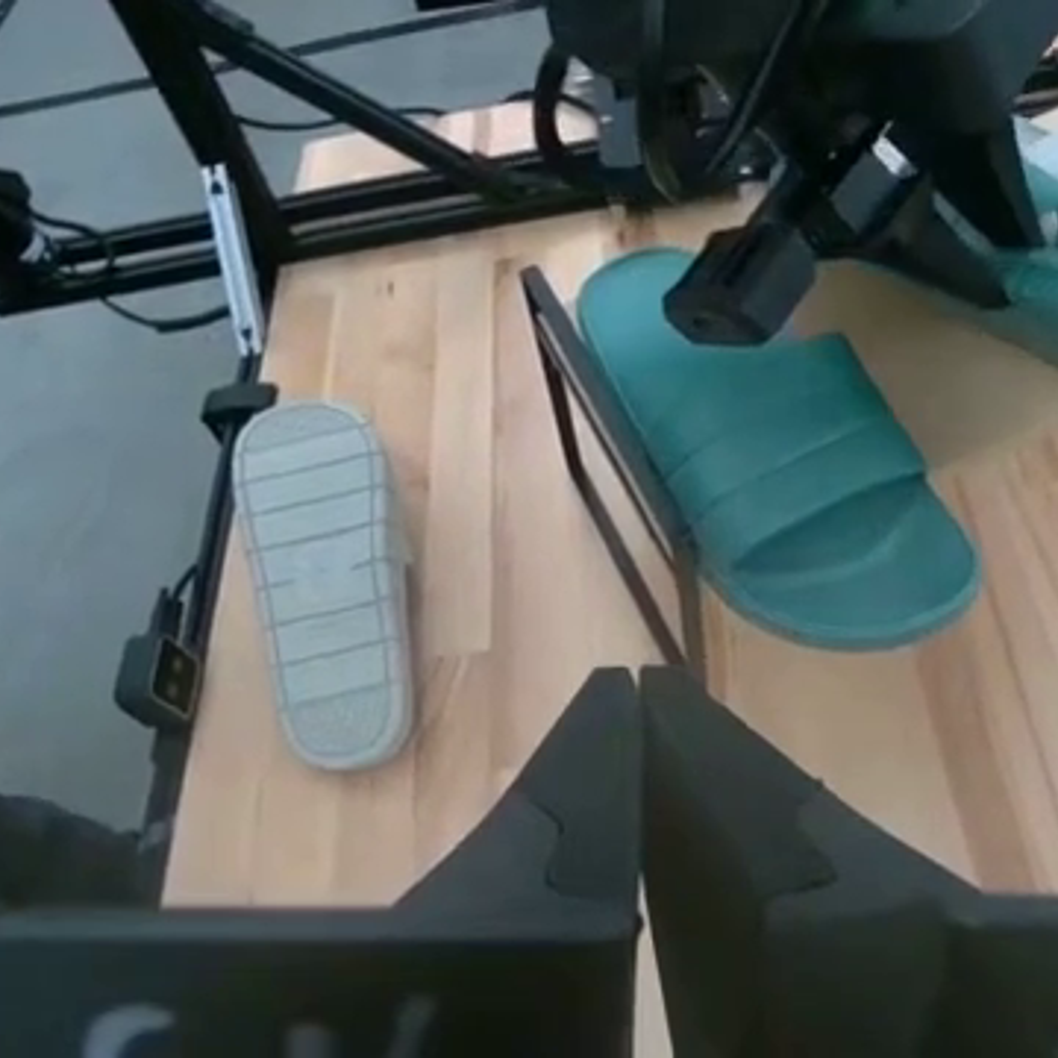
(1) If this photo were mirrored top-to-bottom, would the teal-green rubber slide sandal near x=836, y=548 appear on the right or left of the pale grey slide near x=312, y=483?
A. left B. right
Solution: B
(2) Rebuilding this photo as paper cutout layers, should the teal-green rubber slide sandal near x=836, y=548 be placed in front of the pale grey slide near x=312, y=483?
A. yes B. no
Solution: A
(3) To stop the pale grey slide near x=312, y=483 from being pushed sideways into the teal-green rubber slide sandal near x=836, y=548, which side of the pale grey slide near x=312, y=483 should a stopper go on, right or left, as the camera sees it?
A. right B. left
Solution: A
